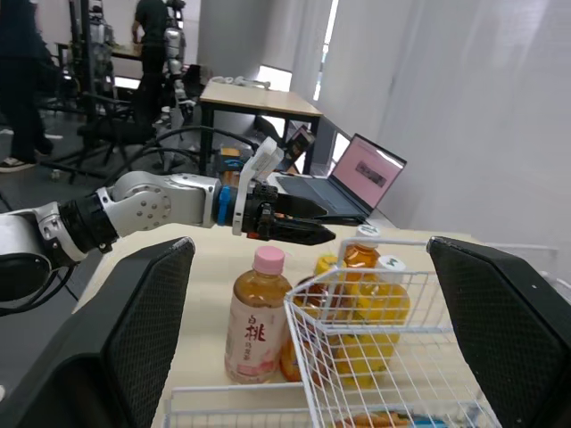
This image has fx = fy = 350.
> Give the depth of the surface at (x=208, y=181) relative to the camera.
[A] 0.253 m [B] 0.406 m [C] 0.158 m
B
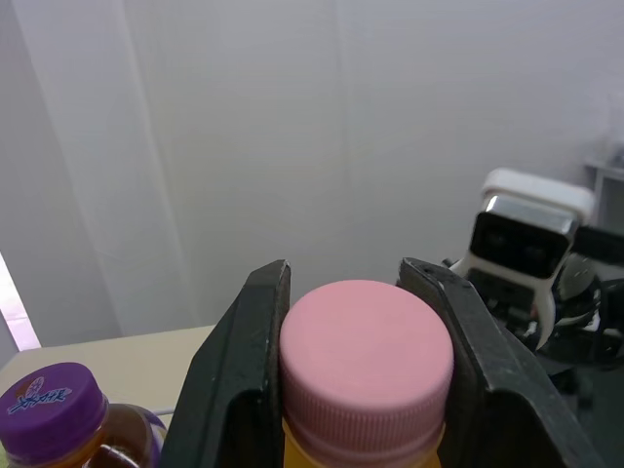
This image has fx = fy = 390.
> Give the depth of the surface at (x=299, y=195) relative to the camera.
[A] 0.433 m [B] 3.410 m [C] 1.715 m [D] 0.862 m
D
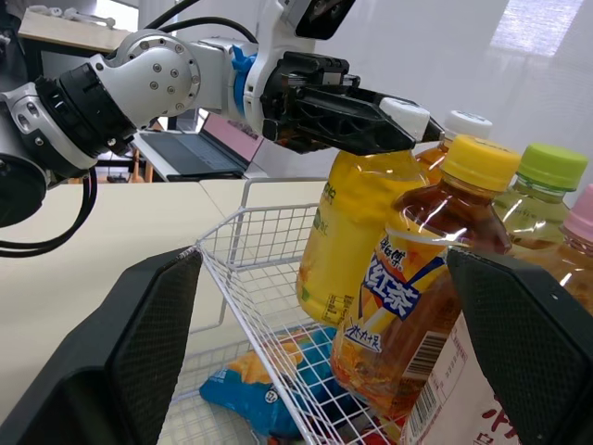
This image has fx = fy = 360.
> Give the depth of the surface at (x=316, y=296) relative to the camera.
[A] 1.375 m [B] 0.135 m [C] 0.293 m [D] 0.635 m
C
